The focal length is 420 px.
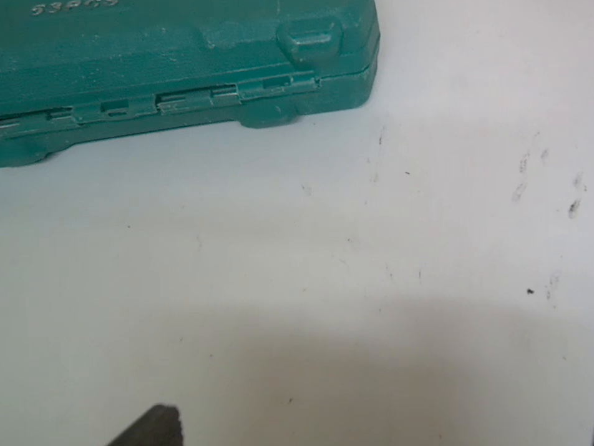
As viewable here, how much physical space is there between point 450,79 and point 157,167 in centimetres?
15.9

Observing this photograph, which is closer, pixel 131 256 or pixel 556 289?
pixel 556 289

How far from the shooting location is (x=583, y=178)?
0.555ft

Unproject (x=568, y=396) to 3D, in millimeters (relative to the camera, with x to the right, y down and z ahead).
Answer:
(94, 57, 132)

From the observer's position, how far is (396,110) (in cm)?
21.2

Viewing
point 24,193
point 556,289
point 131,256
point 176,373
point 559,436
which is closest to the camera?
point 559,436

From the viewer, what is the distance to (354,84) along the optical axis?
19.7 cm

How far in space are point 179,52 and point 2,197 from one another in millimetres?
114

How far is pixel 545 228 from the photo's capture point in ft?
0.533

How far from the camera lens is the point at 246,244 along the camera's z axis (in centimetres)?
19.2

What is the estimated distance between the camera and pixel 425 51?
231 millimetres

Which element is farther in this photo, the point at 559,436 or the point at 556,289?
the point at 556,289

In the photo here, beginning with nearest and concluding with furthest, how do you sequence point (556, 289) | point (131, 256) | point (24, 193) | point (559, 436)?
point (559, 436) < point (556, 289) < point (131, 256) < point (24, 193)

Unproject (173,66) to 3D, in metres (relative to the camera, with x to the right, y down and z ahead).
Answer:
(-0.052, -0.065, 0.196)

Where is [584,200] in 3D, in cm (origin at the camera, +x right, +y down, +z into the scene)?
(12.8, -0.9, 16.4)

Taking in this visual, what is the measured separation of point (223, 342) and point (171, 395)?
0.91 inches

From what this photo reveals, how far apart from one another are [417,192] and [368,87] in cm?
5.8

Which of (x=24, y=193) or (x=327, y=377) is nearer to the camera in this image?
(x=327, y=377)

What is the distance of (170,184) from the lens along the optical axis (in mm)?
218

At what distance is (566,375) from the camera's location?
135 millimetres

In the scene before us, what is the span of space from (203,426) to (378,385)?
62mm

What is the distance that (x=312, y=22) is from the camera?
0.588 ft

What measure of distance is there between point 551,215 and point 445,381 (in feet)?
0.270
